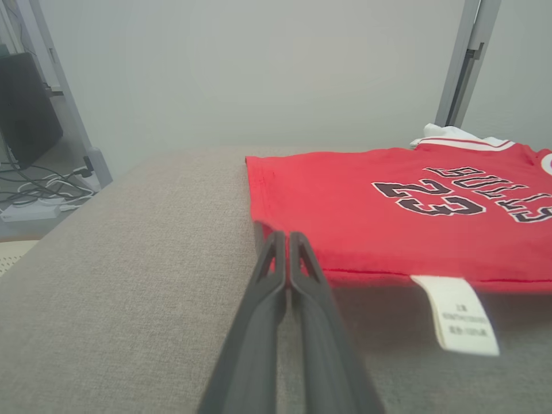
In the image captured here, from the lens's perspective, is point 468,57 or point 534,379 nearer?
point 534,379

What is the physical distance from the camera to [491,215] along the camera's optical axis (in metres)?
0.239

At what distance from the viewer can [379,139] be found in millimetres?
722

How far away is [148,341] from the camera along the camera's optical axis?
18.5cm

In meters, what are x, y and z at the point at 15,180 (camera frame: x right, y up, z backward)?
(-1.086, 0.112, -1.198)

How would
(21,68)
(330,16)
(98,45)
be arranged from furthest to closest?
(21,68), (98,45), (330,16)

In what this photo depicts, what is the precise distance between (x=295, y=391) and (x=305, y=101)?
659 mm

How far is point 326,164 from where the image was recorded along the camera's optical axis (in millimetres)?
349

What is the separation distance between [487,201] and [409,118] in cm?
49.0

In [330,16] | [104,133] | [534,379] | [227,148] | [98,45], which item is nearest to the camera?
[534,379]

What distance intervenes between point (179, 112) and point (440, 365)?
77.2 cm

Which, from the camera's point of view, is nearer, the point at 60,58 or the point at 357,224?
the point at 357,224

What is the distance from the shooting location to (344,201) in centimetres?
26.9

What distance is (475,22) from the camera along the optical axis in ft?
1.872

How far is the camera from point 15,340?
19.7cm

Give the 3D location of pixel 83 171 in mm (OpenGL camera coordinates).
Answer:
(-781, 142, -1176)

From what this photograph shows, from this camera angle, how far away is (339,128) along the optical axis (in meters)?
0.722

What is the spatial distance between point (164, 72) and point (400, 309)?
744 mm

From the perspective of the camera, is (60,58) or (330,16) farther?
(60,58)

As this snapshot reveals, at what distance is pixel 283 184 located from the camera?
30.3 cm

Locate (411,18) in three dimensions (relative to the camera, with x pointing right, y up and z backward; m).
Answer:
(0.281, 0.391, -0.578)

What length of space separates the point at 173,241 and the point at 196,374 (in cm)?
12.7

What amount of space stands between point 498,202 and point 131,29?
78.5cm
